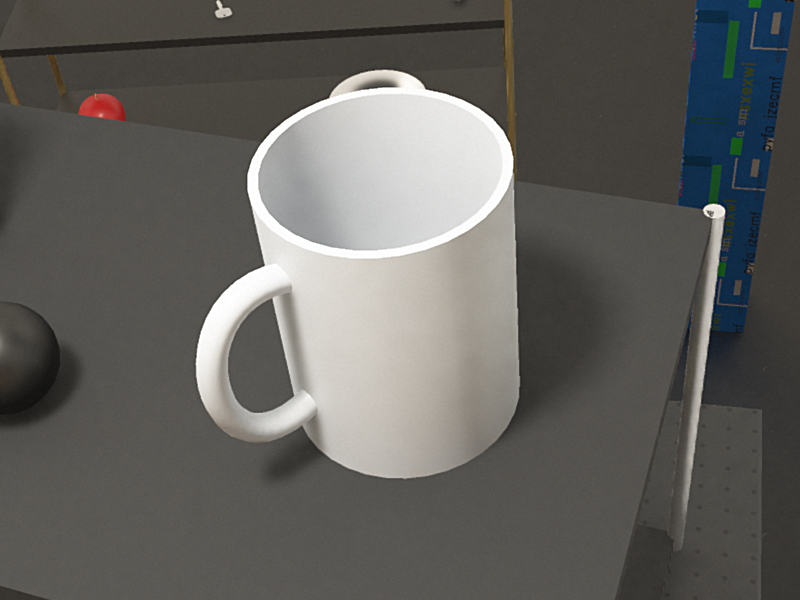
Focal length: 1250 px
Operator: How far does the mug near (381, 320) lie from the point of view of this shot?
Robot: 0.39m
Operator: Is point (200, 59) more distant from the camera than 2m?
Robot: Yes
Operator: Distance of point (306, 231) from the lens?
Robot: 0.45m
